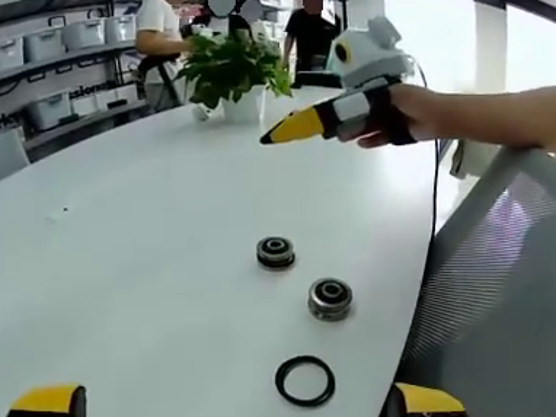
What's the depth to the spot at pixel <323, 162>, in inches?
25.3 in
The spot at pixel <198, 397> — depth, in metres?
0.196 m
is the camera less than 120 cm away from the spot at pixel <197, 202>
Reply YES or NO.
YES
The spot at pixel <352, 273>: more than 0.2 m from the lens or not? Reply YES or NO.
YES
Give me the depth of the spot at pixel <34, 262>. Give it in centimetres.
34.2 cm
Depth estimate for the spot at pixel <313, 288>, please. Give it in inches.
11.1 in
